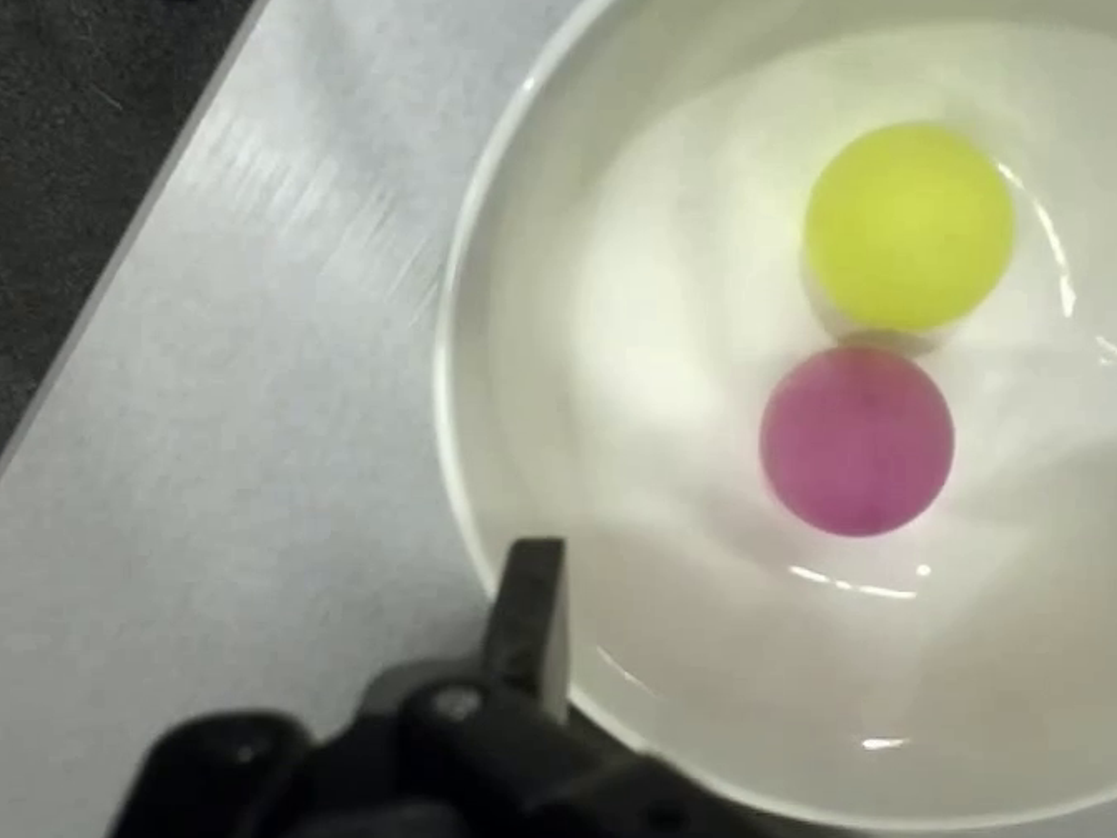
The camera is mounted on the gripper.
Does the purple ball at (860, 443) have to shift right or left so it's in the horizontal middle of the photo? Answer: left
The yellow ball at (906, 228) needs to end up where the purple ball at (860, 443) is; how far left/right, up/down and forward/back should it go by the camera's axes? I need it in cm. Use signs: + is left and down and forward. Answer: [0.5, 4.0, 2.3]
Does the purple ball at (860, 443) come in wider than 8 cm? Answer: No.
